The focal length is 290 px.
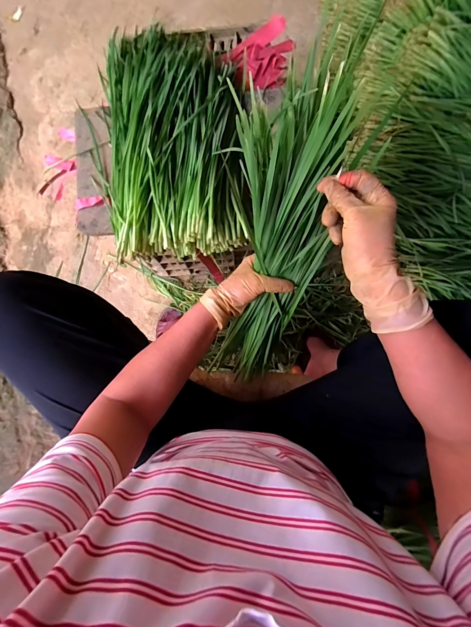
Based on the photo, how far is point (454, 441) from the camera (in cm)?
27.8

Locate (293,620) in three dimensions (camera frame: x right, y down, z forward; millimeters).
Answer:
(33, 177, 166)

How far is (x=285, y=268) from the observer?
15.54 inches

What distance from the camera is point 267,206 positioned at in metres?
0.345

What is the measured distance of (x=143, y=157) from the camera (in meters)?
0.466

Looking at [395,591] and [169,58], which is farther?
[169,58]

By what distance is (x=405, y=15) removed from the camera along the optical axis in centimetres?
51.8

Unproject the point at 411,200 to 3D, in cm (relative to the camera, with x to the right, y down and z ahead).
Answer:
(35.9, -23.1, 58.6)

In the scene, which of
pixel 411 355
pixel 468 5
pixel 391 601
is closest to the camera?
pixel 391 601

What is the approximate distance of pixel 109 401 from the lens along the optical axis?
33.4cm

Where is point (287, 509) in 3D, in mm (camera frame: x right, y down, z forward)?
(39, 148, 216)

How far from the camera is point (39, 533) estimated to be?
0.172 meters

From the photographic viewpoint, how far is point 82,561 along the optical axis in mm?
166

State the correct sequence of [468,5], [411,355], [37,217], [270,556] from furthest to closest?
[37,217] → [468,5] → [411,355] → [270,556]

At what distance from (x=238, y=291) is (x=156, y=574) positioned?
0.295 metres

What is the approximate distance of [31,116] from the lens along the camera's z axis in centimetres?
95.8

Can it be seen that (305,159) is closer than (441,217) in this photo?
Yes

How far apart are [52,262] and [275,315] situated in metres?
0.756

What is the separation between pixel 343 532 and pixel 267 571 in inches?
2.30

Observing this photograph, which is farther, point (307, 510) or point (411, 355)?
point (411, 355)

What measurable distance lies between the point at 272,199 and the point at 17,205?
3.079 feet

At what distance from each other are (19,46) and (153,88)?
0.927 metres

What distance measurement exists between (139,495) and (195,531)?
4.7 cm
